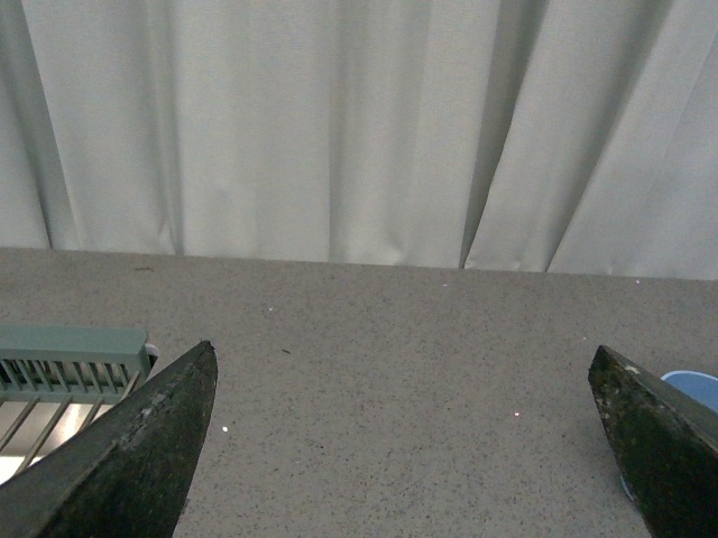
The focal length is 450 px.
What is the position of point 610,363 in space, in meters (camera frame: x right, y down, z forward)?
(0.053, 0.018, 0.092)

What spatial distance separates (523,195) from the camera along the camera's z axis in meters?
0.59

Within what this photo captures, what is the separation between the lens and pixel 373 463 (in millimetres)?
386

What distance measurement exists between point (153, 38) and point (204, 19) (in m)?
0.07

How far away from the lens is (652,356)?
524 millimetres

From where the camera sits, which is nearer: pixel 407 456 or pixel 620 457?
pixel 620 457

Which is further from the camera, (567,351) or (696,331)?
(696,331)

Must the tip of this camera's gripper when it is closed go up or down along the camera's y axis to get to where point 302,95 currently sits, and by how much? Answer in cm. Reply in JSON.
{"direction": "up", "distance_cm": 23.1}

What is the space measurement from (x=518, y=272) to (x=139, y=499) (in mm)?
646

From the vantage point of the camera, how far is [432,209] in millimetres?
602

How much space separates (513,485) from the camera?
0.38 metres

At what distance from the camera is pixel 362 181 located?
59.0 cm

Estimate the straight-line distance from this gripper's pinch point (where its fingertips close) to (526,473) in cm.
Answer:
35.2

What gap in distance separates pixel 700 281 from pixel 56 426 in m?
0.85

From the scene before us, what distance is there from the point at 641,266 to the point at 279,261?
1.748 ft

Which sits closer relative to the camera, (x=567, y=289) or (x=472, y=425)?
(x=472, y=425)

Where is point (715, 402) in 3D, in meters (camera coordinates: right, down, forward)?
(0.275, 0.097, 0.341)

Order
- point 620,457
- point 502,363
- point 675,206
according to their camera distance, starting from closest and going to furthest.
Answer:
point 620,457, point 502,363, point 675,206

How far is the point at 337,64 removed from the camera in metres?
0.52

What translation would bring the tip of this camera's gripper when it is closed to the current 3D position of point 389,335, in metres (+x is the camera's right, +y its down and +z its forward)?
(0.028, 0.051, 0.424)

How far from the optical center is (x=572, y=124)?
21.62 inches

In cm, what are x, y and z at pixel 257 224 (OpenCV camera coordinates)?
(-13.8, -7.2, 62.2)

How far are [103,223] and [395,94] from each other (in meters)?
0.44

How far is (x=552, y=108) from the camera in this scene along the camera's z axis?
20.76 inches

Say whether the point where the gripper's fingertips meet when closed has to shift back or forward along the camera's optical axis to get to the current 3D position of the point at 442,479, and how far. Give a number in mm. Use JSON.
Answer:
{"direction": "forward", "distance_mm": 277}

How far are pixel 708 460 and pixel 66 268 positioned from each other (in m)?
0.70

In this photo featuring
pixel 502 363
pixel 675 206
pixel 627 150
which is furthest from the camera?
pixel 675 206
